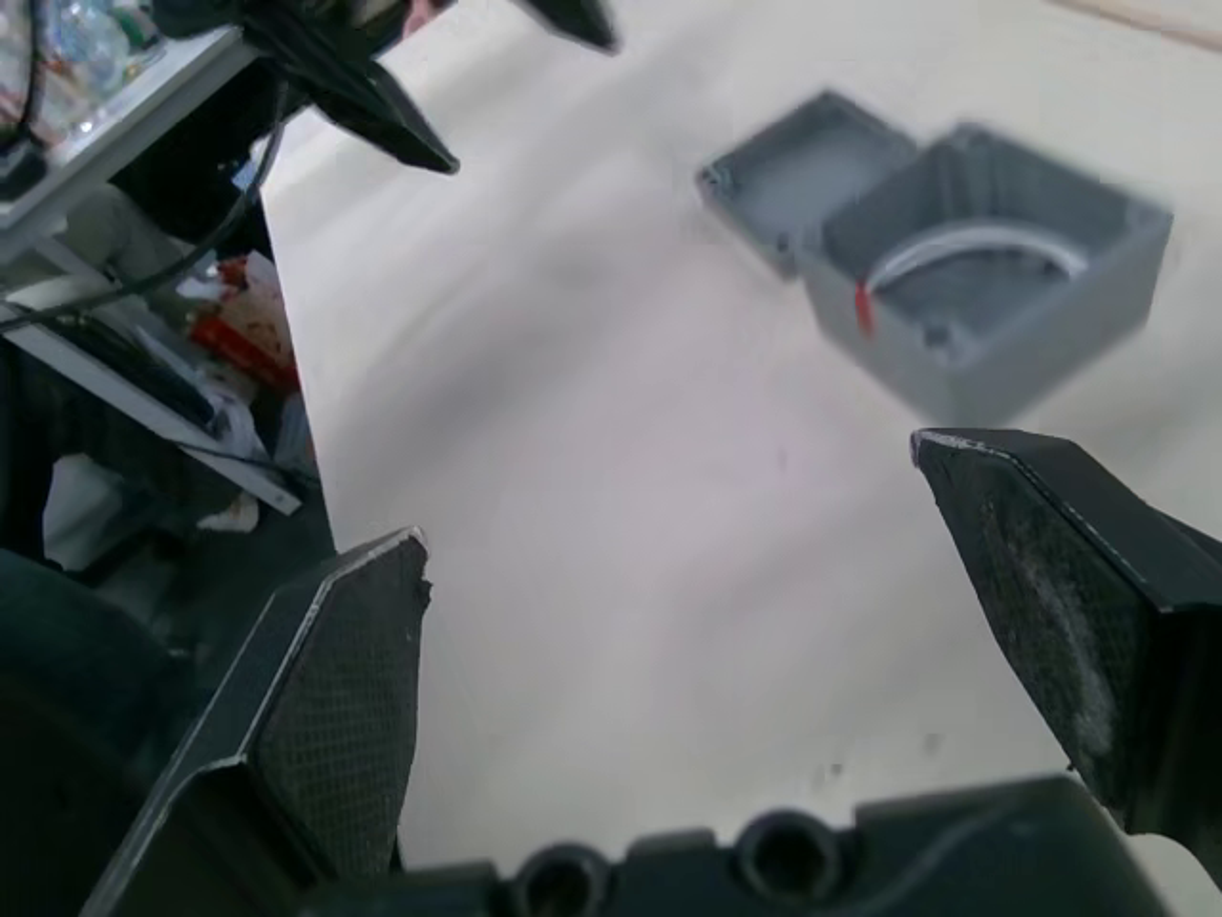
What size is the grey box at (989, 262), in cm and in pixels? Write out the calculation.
Actual size ≈ 8.5 cm
Endpoints: (916, 158), (1068, 373)
Size in pixels = √((1068 - 916)² + (373 - 158)²) = 263 px
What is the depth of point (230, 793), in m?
0.061
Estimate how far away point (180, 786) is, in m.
0.060
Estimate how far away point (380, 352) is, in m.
0.356
